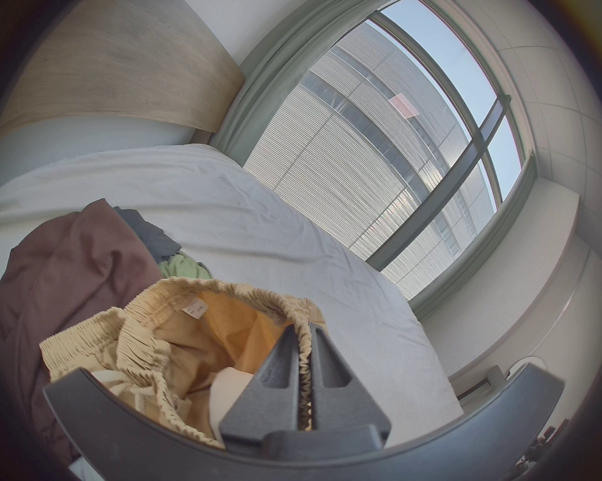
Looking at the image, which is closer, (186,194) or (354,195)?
(186,194)

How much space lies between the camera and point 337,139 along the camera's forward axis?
3.252 feet

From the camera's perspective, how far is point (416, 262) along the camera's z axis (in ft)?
4.468

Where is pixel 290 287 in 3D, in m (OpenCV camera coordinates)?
(-0.026, 0.121, 0.408)

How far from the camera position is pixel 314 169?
1080 mm

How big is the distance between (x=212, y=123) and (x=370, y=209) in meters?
1.248

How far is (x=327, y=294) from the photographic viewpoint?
49.9 centimetres

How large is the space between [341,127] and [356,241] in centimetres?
90.6

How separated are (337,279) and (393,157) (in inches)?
41.26

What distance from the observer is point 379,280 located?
110.9 centimetres

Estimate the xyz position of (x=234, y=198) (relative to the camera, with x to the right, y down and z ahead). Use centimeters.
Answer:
(-24.6, -15.9, 56.9)

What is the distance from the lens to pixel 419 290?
59.37 inches

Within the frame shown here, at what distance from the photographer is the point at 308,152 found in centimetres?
102.7

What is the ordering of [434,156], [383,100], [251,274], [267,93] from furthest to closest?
[434,156] > [383,100] > [267,93] > [251,274]

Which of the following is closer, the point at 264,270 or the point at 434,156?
the point at 264,270

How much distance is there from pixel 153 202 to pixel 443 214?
6.041 feet

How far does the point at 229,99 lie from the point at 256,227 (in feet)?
2.742

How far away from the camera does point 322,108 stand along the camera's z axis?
0.896 metres

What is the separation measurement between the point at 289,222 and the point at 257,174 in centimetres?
54.9

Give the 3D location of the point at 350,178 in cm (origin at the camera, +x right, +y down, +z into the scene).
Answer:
(36.5, -45.5, 111.3)

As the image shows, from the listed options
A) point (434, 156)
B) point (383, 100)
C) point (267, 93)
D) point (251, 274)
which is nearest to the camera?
point (251, 274)

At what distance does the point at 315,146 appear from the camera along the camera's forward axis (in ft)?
3.322
